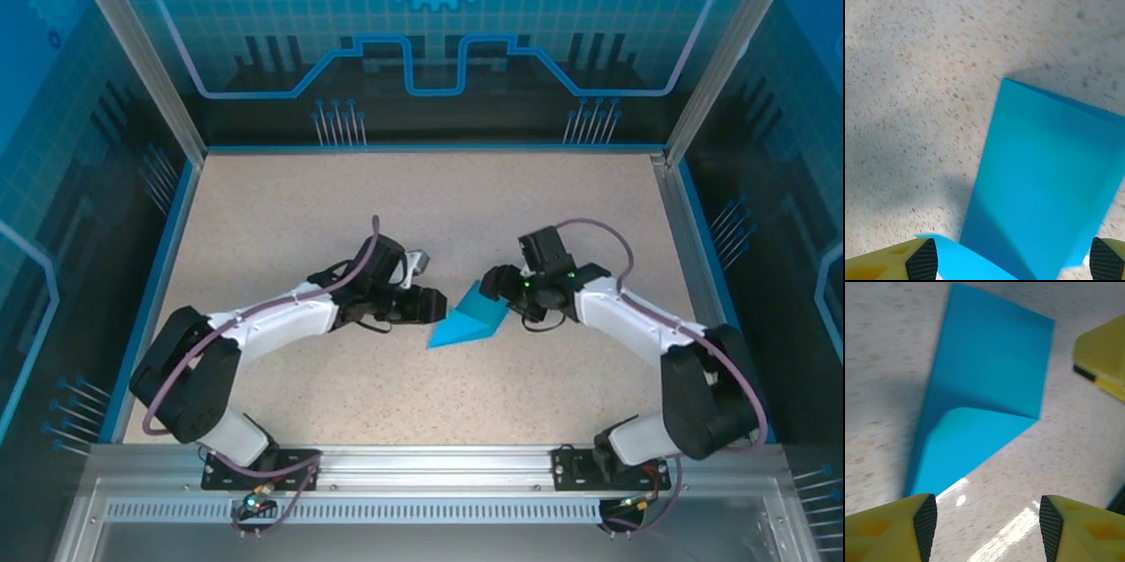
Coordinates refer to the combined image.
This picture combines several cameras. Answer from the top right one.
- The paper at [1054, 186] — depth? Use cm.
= 15.5
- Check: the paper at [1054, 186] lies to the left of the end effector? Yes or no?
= no
